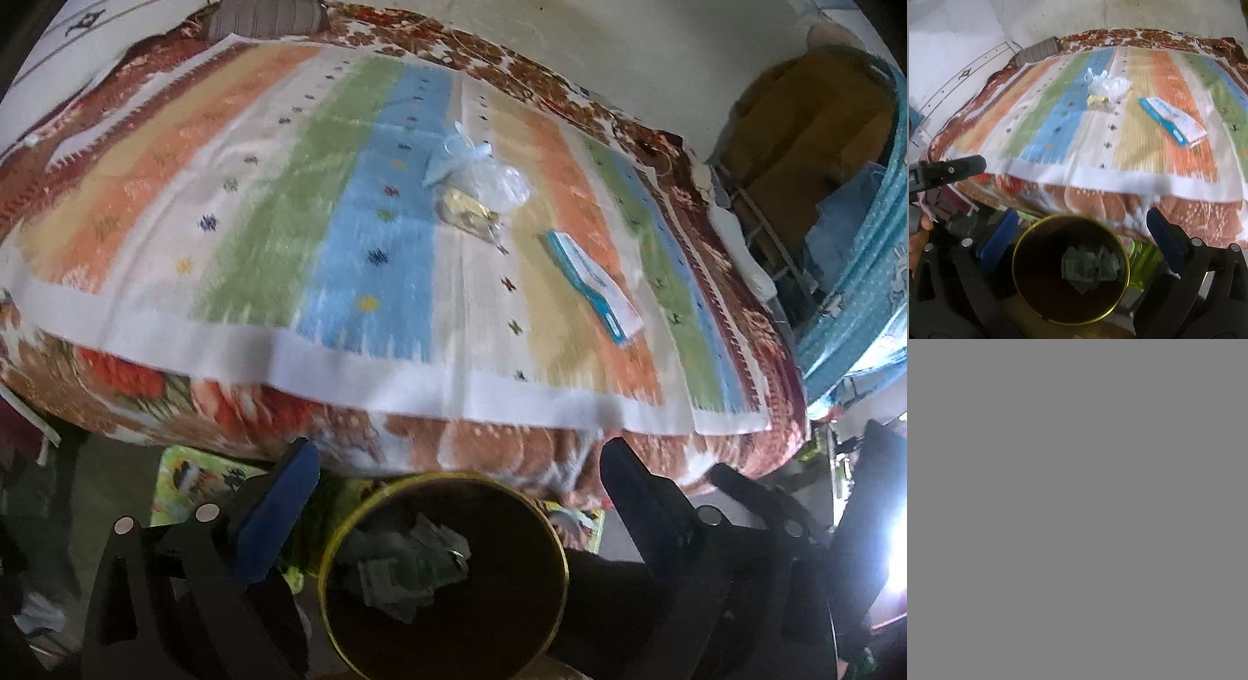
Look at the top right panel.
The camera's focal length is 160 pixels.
(1) Depth comparison between the yellowish wrapper seen at (x=1097, y=100) and the grey pillow seen at (x=1037, y=51): which is farther? Answer in JSON.
Solution: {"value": "grey pillow"}
(2) Work out how far the striped cloth seen at (x=1135, y=146) is from the camera's viewpoint. I need it in millimeters. Answer in JSON.
Solution: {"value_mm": 308}
(3) Report the depth value at the blue-and-white packet seen at (x=1172, y=119). I need it in millimeters. Answer in JSON.
Solution: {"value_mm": 314}
